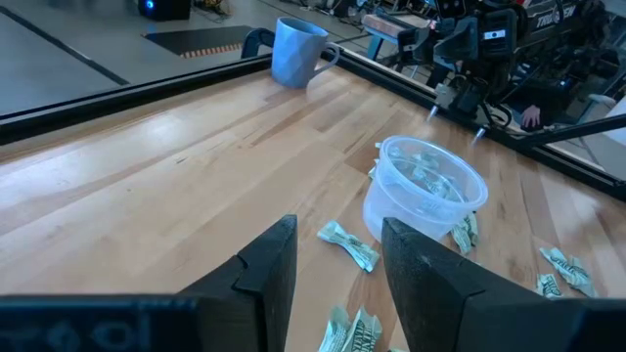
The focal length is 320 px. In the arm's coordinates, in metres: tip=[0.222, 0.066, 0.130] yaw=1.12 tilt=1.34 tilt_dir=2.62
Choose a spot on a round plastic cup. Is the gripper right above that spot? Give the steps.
Round plastic cup: at (435, 175)
Going straight down, the gripper lands: below the picture
Offset right in the picture: about 0.148 m
Offset up in the picture: about 0.208 m
Picture right, in the arm's axes = (cos(yaw), sin(yaw)) = (cos(1.12), sin(1.12)) = (0.436, 0.900)
Picture up, in the arm's axes = (-sin(yaw), cos(yaw)) = (-0.900, 0.436)
Move = offset right * picture right + offset up * picture up = 0.148 * (0.436, 0.900) + 0.208 * (-0.900, 0.436) = (-0.123, 0.224) m
Target = tip + move = (0.222, 0.066) + (-0.123, 0.224) = (0.099, 0.290) m
Length of the move = sqrt((-0.123)^2 + 0.224^2) = 0.256 m
Lined up (within 0.02 m)? 0.256 >= 0.02, so no
